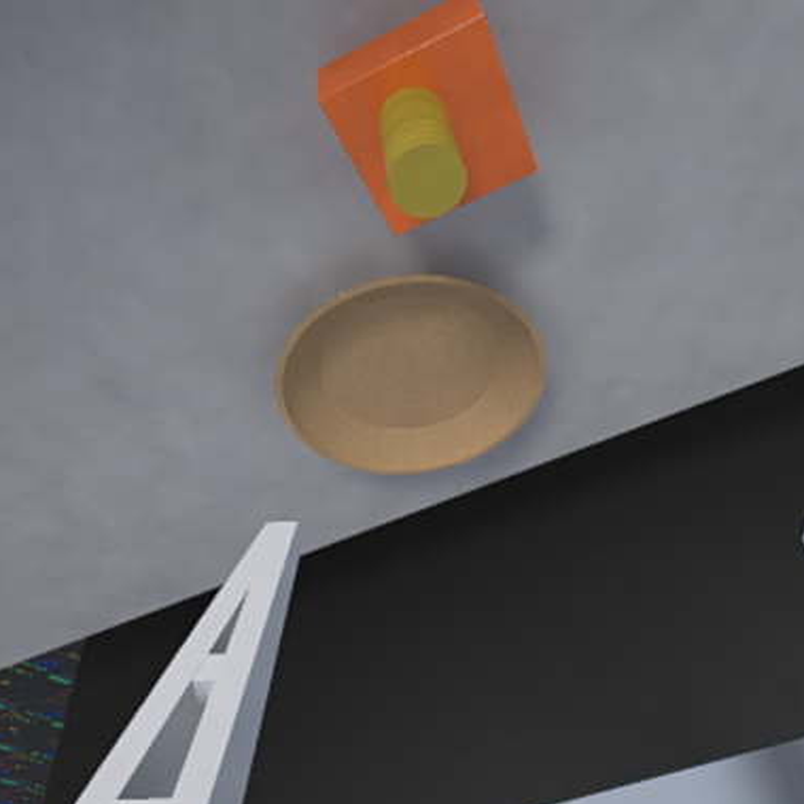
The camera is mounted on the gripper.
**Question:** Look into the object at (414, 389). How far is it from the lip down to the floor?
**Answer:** 2.2 cm

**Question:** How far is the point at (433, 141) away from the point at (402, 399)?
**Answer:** 25.9 cm

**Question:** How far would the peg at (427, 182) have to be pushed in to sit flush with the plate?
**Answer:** 6.1 cm

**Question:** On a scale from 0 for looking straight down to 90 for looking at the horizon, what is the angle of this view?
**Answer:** 45 deg

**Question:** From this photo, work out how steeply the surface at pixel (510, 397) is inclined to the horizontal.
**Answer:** 39 deg

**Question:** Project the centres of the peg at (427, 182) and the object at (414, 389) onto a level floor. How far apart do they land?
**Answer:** 19.2 cm

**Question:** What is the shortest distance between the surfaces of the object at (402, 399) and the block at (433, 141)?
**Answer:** 3.6 cm

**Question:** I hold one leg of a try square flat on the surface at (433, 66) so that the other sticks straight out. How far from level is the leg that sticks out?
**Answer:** 90 deg

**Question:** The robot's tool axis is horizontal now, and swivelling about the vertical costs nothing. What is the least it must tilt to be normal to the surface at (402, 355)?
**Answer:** 90 deg

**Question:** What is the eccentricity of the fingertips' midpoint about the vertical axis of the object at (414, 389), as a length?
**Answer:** 24.5 cm

